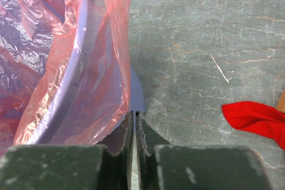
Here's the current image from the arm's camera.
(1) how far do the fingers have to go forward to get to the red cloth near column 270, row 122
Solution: approximately 54 mm
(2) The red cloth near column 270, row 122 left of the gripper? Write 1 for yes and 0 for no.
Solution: 0
